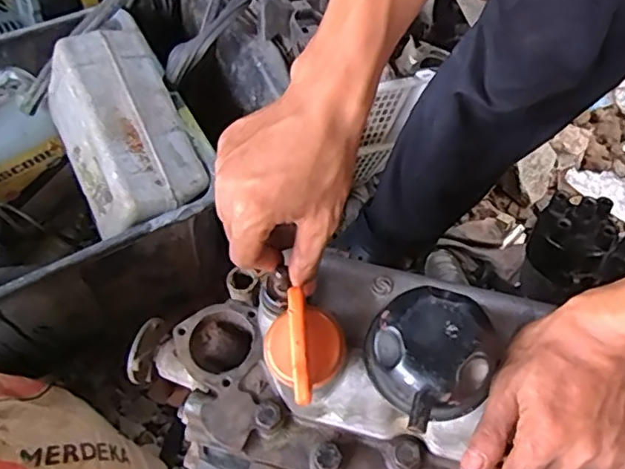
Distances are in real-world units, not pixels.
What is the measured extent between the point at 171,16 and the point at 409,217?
52.1cm

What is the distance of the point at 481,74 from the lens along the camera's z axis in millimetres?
661

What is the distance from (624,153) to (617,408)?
3.717ft

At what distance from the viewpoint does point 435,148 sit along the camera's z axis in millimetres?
785

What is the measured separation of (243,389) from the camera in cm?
46.8

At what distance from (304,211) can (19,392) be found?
557mm

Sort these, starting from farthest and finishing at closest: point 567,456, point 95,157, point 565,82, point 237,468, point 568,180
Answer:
point 568,180 → point 95,157 → point 565,82 → point 237,468 → point 567,456

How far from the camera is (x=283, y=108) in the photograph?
0.341 metres

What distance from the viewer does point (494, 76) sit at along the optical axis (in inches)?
25.70

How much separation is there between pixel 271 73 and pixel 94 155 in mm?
259

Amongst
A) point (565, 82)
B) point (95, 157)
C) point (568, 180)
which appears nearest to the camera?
point (565, 82)

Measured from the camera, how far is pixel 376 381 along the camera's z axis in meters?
0.371

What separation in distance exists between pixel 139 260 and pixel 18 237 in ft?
1.268

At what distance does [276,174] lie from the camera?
0.326 metres

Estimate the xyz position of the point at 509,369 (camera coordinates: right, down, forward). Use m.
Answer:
(0.120, 0.083, 0.351)

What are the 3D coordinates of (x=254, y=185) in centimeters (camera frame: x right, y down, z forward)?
(-3.3, -2.8, 32.8)

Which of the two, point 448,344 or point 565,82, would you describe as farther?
point 565,82

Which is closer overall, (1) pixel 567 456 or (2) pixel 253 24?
(1) pixel 567 456

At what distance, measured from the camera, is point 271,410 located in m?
0.448

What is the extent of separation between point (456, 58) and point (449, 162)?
14.1 cm

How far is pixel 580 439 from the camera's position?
31.9 centimetres

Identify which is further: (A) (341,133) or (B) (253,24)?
(B) (253,24)

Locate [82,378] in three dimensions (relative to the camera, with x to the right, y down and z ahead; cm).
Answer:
(-39.4, 24.6, 99.2)
